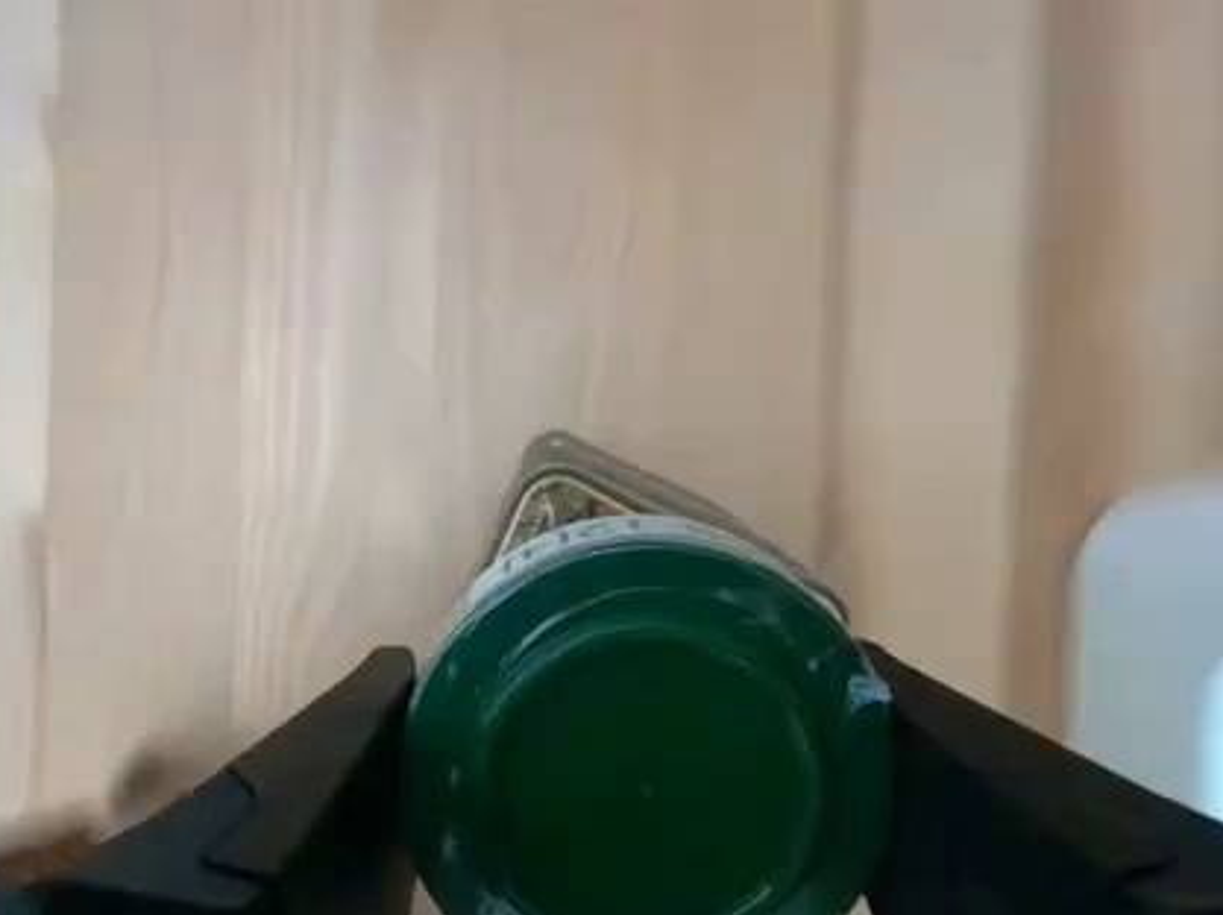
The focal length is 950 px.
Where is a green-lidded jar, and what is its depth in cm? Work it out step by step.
Location: (649, 722)
Opposite edges: (435, 657), (874, 861)
Span in pixels = √((874 - 435)² + (861 - 657)²) = 484 px
Real span ≈ 4.2 cm
Depth = focal length × real span / span in pixels = 950 × 4.2 / 484 = 8.2 cm
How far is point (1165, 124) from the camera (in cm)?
23.0
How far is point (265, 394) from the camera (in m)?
0.228
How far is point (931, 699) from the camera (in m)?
0.090
